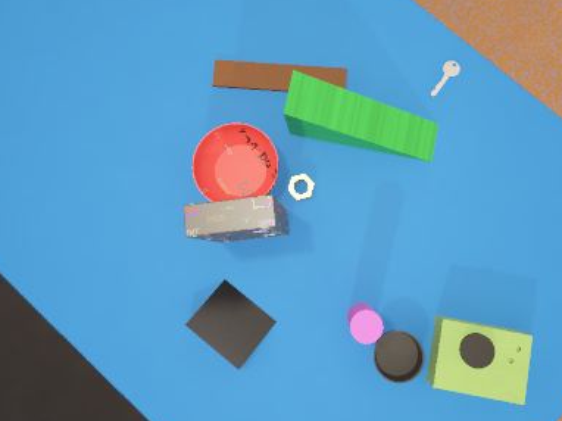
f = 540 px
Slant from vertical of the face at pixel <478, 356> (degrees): 90
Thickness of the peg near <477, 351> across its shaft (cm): 3.3
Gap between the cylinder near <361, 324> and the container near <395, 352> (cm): 1.1
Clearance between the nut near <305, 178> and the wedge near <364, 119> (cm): 4.3
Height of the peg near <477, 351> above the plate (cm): 0.6
